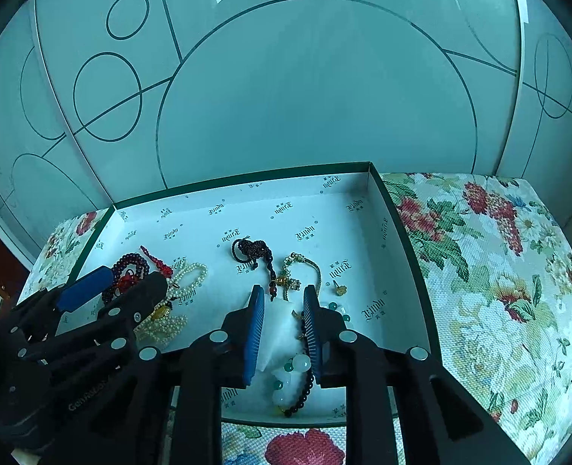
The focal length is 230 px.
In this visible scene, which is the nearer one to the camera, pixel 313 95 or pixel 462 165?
pixel 313 95

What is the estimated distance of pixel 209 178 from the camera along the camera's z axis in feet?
1.070

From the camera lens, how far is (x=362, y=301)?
0.155m

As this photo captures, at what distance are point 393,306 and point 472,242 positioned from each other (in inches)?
4.50

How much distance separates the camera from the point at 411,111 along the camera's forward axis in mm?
230

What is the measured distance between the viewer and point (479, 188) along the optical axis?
8.49 inches

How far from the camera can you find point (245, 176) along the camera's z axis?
0.762 ft

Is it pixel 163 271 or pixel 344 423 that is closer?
pixel 344 423

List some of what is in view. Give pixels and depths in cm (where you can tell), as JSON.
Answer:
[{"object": "pearl necklace", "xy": [167, 324]}, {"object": "gold-green bracelet", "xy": [299, 273]}, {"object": "small gold earring", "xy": [339, 290], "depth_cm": 16.2}, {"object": "dark red bead bracelet", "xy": [128, 263]}, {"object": "clear bag", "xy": [292, 365]}, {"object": "floral cloth", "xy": [491, 275]}]

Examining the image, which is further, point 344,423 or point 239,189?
point 239,189

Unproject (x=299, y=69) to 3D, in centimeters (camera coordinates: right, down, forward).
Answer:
(1.6, -17.9, 21.0)

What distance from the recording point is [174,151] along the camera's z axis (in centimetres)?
29.2

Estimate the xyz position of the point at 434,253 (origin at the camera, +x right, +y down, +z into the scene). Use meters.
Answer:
(0.129, 0.018, 0.172)

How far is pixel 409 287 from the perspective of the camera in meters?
0.135

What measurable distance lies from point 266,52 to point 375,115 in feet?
0.483

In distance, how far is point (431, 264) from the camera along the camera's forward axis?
166mm

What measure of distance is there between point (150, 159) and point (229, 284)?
0.253 meters

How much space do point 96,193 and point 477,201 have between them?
2.064ft
